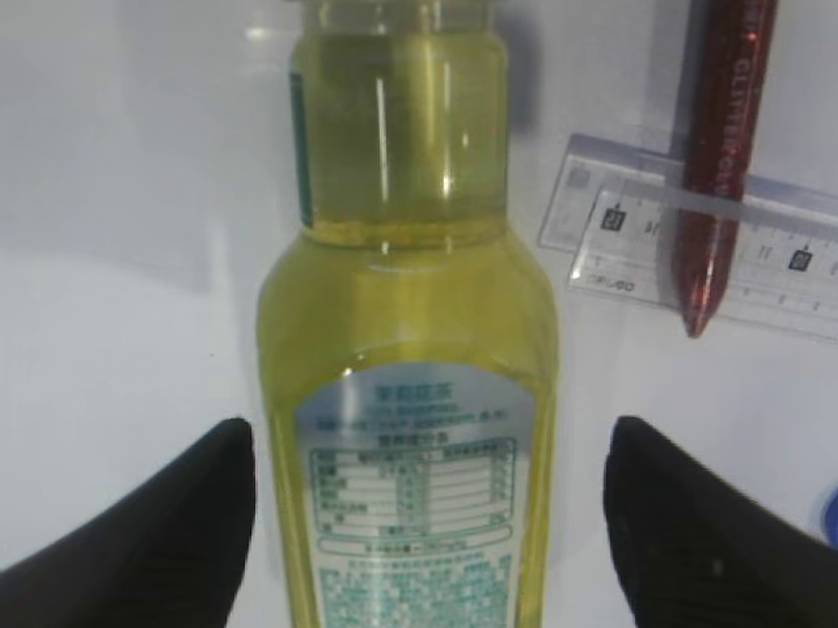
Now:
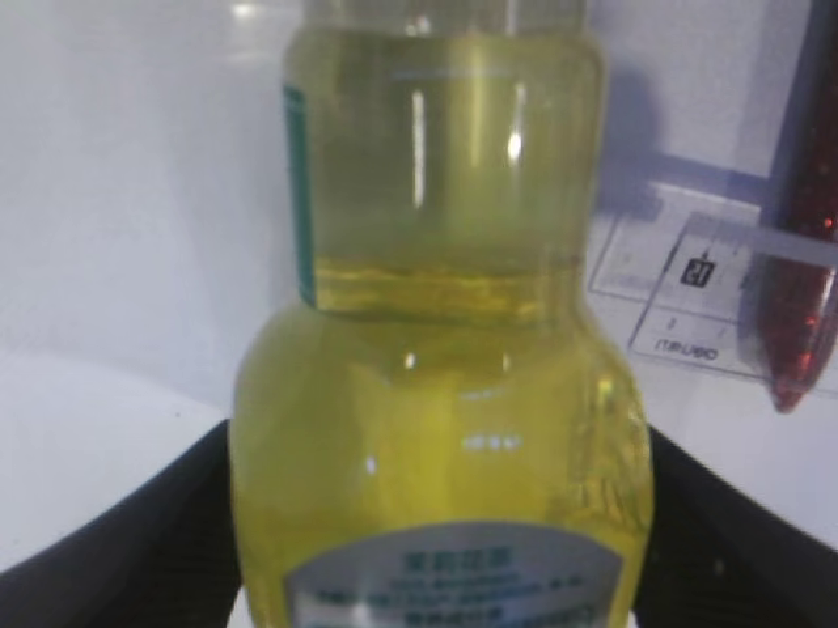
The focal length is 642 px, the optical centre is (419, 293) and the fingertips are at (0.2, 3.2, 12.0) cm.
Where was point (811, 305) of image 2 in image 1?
[705, 246]
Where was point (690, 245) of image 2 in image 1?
[609, 202]
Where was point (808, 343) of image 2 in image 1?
[706, 276]
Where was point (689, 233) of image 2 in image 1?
[605, 189]
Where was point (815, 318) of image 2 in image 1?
[709, 256]
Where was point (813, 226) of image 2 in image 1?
[701, 186]
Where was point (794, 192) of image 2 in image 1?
[686, 162]
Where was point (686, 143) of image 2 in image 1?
[604, 128]
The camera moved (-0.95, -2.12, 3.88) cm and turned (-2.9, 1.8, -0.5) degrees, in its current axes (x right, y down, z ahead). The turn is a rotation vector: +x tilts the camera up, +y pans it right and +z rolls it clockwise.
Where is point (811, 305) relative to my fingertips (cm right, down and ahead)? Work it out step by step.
In image 1: (705, 246)
Lens distortion: small
With the camera's turn undone = (705, 246) rotated by (2.9, -1.8, 0.5) degrees = (683, 216)
Parallax in x = 683 − 811 = -128 px
Pixels from centre = 683 − 419 = 264 px
Depth = (focal length × move right − pixels from centre × move ahead) / parallax = (642 × (-0.95) − 264 × 3.88) / (-128) = (-609.9 − 1024.32) / (-128) = -1634.22 / (-128) = 12.8 cm
Right of the camera ≈ 7.7 cm
Down from the camera ≈ 0.2 cm
From the fingertips = (right, down, depth) − fingertips = (7.7, 0.2, 12.8) − (0.2, 3.2, 12.0) = (7.5, -3.0, 0.8) cm
Between the fingers? no
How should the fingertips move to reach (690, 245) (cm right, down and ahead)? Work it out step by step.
In image 1: (609, 202)
Lens distortion: small
With the camera's turn undone = (609, 202) rotated by (2.9, -1.8, 0.5) degrees = (590, 171)
Parallax in x = 590 − 690 = -100 px
Pixels from centre = 590 − 419 = 171 px
Depth = (focal length × move right − pixels from centre × move ahead) / parallax = (642 × (-0.95) − 171 × 3.88) / (-100) = (-609.9 − 663.48) / (-100) = -1273.38 / (-100) = 12.7 cm
Right of the camera = (x − centre x) × depth / focal length = (690 − 419) × 12.7 / 642 = 5.4 cm
Down from the camera = (y − centre y) × depth / focal length = (245 − 293) × 12.7 / 642 = -0.9 cm
From the fingertips = (right, down, depth) − fingertips = (5.4, -0.9, 12.7) − (0.2, 3.2, 12.0) = (5.2, -4.1, 0.7) cm
Between the fingers? no
